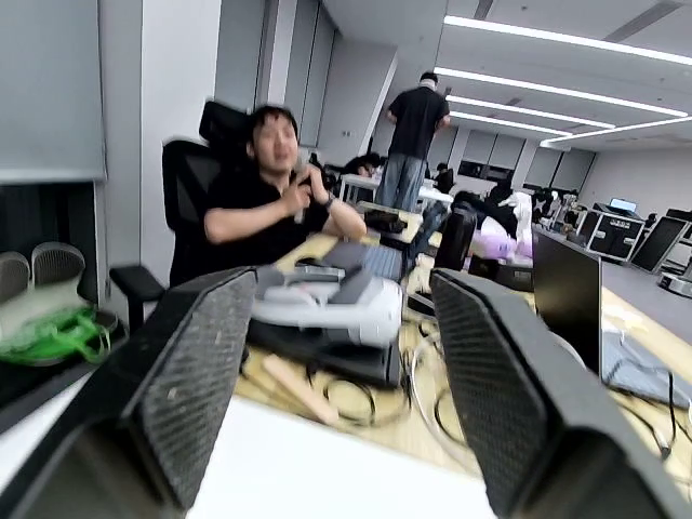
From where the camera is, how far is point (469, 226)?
1.008 m

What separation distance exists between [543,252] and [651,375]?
331mm

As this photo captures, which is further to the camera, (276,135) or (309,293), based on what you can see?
(276,135)

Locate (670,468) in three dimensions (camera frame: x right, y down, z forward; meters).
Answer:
(0.461, 0.283, 0.452)

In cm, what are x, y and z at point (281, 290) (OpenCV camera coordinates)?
(-11.6, 4.2, 61.1)

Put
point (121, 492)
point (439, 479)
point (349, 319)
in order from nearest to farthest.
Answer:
point (121, 492) → point (439, 479) → point (349, 319)

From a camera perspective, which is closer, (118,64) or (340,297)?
(340,297)

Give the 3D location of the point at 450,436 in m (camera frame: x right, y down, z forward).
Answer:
(0.142, 0.225, 0.437)

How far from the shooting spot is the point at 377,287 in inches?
21.90

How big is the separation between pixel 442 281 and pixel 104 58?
58.85 inches

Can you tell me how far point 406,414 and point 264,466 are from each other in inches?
8.31

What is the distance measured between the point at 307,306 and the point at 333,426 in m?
0.194

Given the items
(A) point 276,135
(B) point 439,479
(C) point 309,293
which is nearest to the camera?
(B) point 439,479

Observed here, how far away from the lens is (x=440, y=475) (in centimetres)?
37.1

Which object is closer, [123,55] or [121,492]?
[121,492]

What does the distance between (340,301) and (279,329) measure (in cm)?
12.0

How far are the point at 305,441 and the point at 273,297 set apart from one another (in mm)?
260

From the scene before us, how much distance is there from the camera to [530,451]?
5.4 cm

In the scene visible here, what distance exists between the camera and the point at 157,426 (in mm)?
56

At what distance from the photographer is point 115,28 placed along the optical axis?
1065mm

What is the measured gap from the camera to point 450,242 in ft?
3.379

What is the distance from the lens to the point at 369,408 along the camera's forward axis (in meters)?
0.461

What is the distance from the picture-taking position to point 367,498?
0.329m
